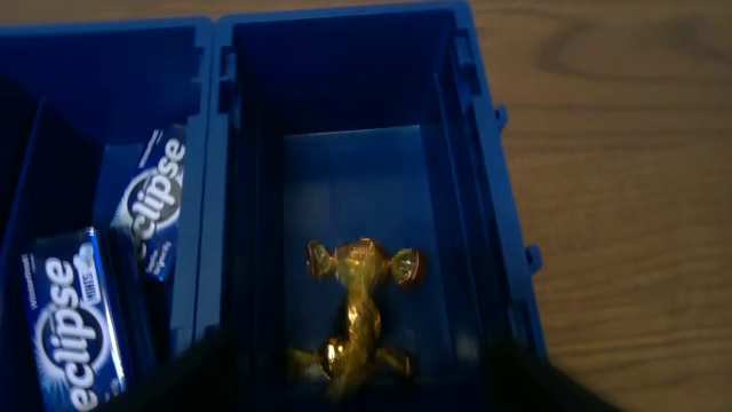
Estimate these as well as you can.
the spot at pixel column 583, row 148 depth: 22.2cm
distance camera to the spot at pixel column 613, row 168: 21.8cm
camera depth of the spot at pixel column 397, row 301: 18.4cm
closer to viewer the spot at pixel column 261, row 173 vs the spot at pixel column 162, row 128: The spot at pixel column 261, row 173
